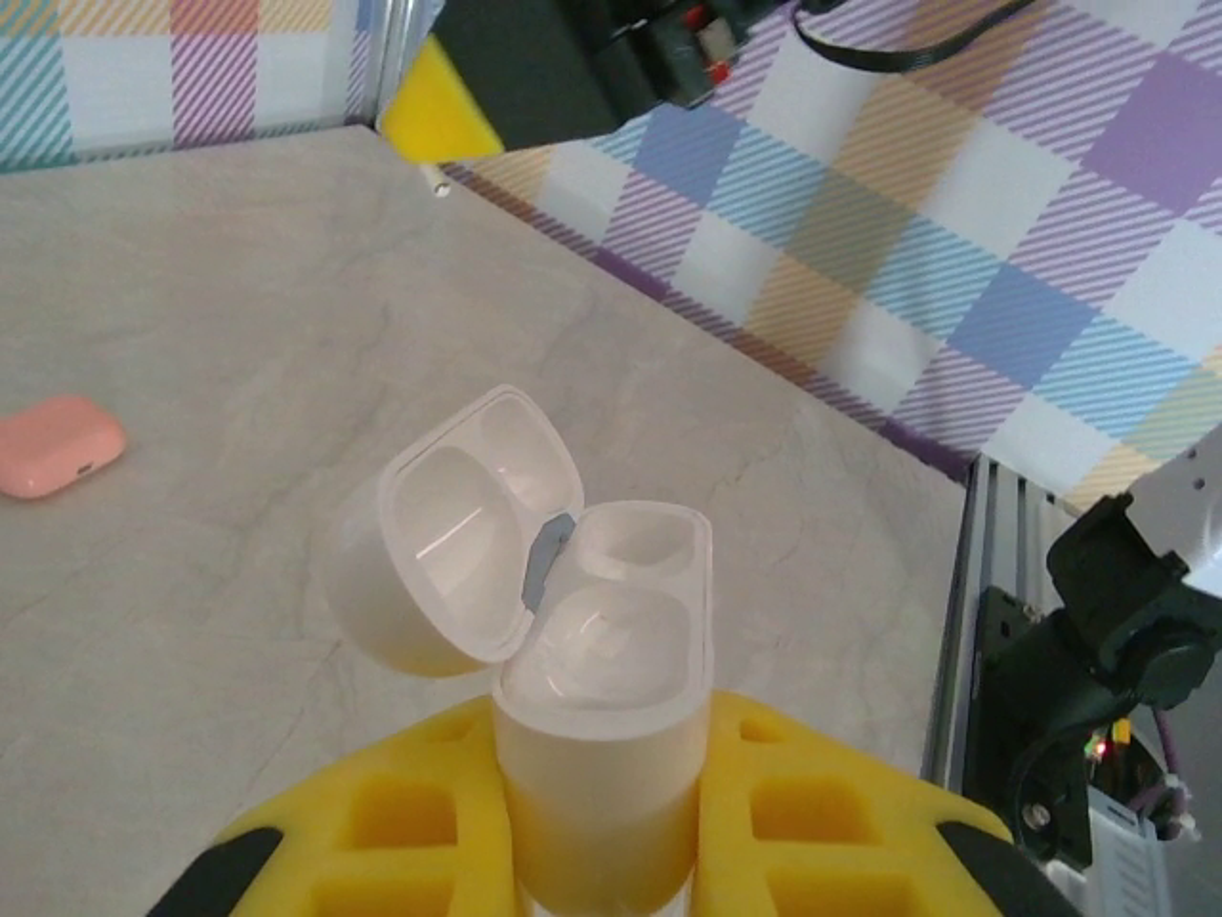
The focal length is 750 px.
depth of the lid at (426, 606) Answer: Looks like 6.4 cm.
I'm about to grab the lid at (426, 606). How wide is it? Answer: Somewhere near 2.2 cm.
